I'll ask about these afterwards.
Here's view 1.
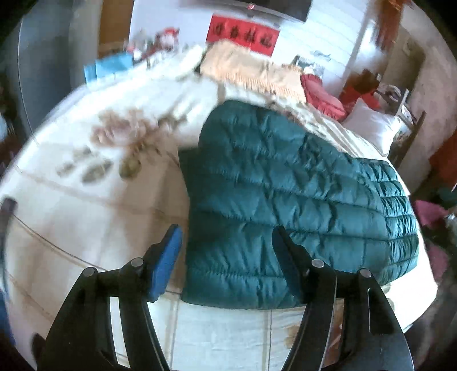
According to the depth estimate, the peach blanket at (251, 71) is 86 cm from the camera.
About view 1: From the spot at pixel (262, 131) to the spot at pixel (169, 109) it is 32 cm.
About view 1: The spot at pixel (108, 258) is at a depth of 16 cm.
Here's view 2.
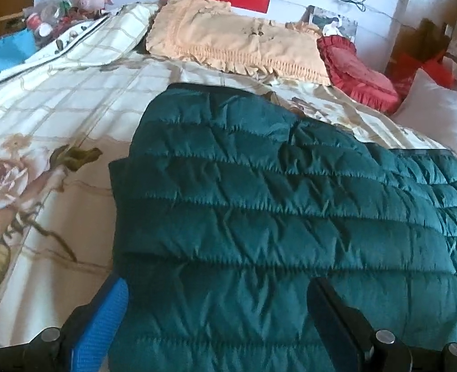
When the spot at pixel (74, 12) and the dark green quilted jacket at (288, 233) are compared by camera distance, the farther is the spot at pixel (74, 12).
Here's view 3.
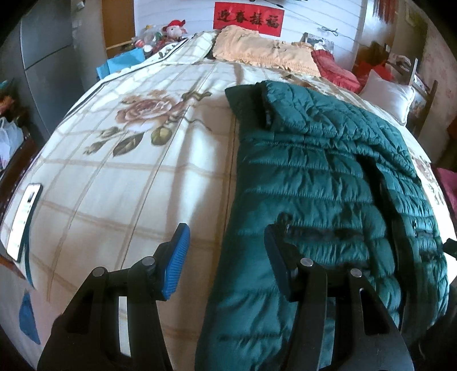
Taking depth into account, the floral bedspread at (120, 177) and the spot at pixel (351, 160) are 36 cm apart.
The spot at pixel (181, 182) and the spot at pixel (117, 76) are 59 cm apart.
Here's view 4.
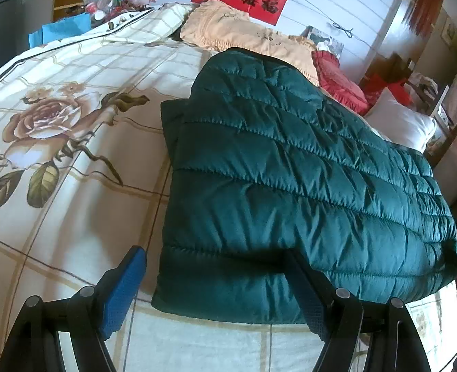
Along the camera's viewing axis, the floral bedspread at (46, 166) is 16 cm out.
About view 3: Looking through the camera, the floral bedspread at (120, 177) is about 22 cm away.
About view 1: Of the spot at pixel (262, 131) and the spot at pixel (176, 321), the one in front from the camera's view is the spot at pixel (176, 321).
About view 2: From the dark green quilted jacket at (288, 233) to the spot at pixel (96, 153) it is 27 cm.
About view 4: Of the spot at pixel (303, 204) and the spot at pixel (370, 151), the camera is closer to the spot at pixel (303, 204).
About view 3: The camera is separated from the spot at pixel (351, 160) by 23 cm.
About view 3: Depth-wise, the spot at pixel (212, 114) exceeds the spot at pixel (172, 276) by 25 cm.
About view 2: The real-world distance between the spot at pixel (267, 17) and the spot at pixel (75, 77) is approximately 90 cm.
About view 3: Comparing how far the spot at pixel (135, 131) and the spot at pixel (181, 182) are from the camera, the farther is the spot at pixel (135, 131).
